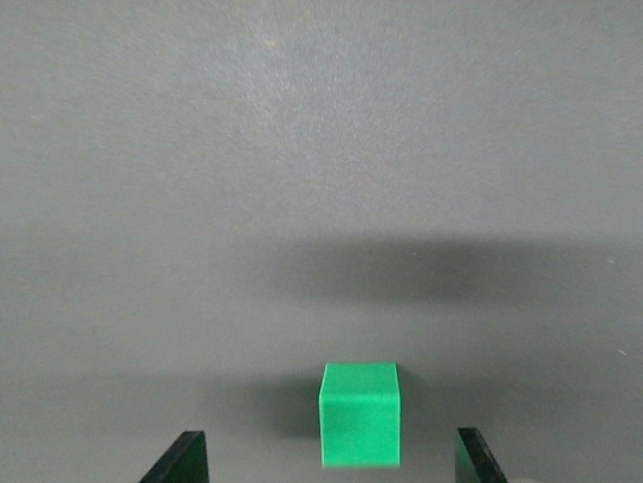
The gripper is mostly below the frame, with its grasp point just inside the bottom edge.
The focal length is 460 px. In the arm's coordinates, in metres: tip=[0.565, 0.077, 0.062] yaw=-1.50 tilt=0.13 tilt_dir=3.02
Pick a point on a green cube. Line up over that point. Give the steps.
Green cube: at (359, 397)
Spot straight below the gripper: (339, 421)
Error right in the image ≈ 0.009 m
Error up in the image ≈ 0.010 m
Image right, in the arm's axes = (cos(yaw), sin(yaw)) = (cos(-1.50), sin(-1.50)) = (0.071, -0.997)
Image up, in the arm's axes = (-sin(yaw), cos(yaw)) = (0.997, 0.071)
Move = error right · image right + error up · image up = 0.009 · (0.071, -0.997) + 0.010 · (0.997, 0.071) = (0.011, -0.008) m
New position = tip + move = (0.565, 0.077) + (0.011, -0.008) = (0.576, 0.069) m
Length of the move = √(0.011² + (-0.008)²) = 0.014 m
Lined up before the move (within 0.02 m)? 0.014 < 0.02, so yes
